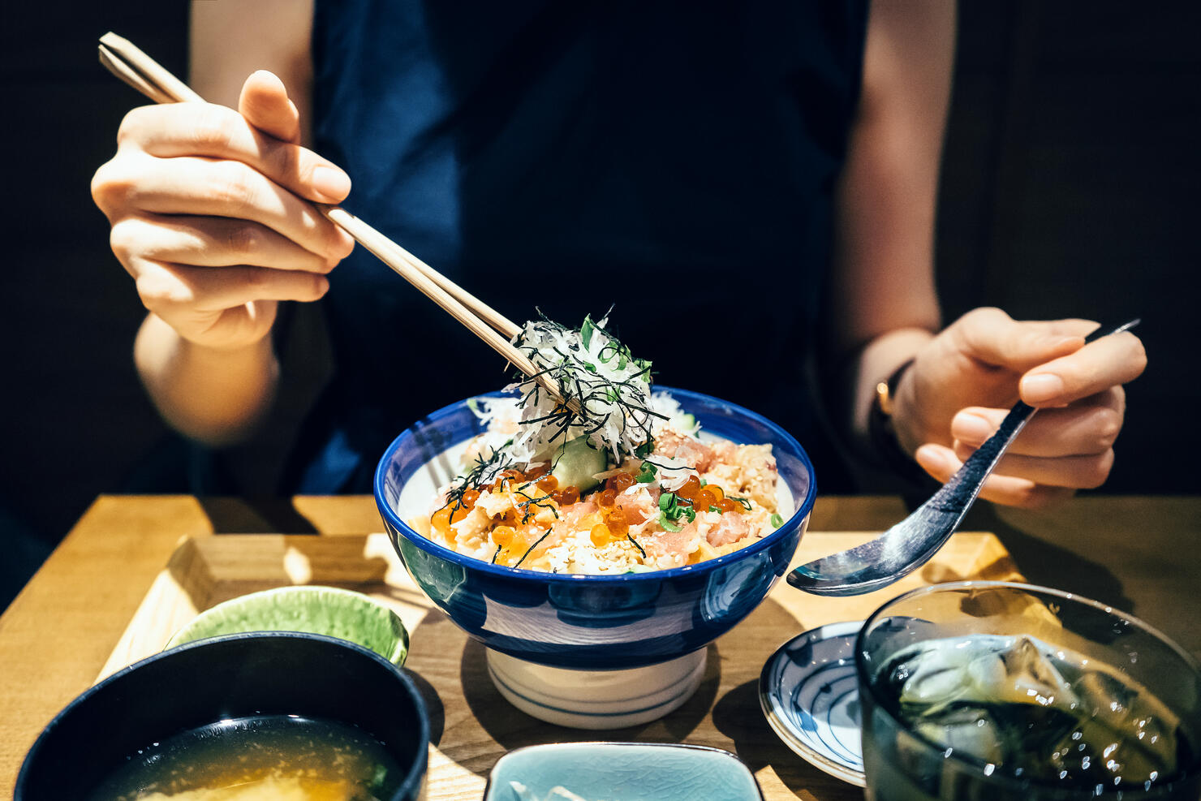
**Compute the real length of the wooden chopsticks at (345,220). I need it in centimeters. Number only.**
22.1

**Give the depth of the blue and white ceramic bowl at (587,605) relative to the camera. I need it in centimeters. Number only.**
31.2

